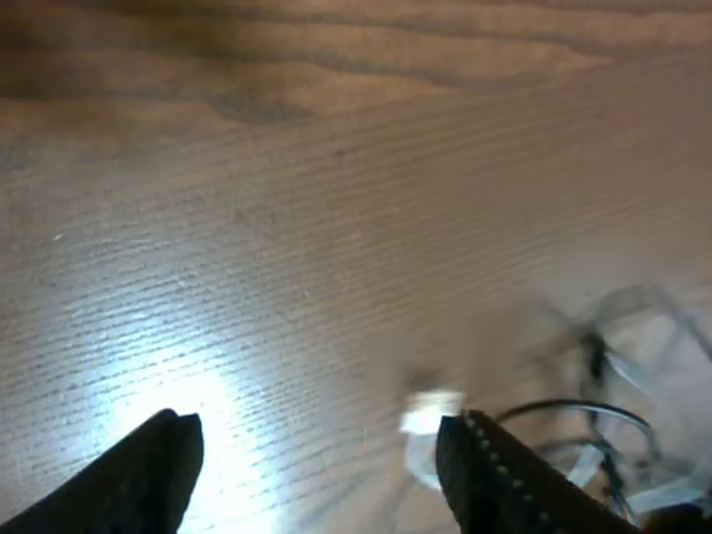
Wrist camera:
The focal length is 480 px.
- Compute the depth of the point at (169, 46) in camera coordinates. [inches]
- The depth is 6.2 in.
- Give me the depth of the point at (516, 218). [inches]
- Around 10.1 in.
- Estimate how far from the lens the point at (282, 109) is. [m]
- Its depth is about 0.182 m.
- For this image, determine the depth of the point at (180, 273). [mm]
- Approximately 179 mm.
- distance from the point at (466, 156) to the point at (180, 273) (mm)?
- Looks like 140 mm.
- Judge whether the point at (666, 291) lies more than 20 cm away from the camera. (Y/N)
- Y.
